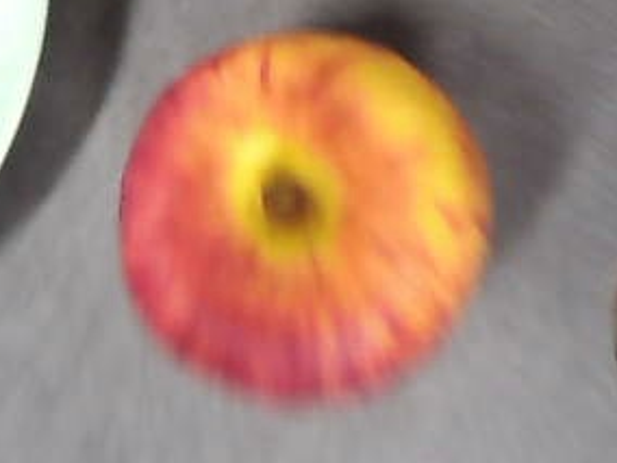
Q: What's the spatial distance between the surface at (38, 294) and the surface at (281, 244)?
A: 9.2 centimeters
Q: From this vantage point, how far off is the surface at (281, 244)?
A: 17.6 centimeters
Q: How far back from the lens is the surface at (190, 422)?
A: 24.1 centimeters
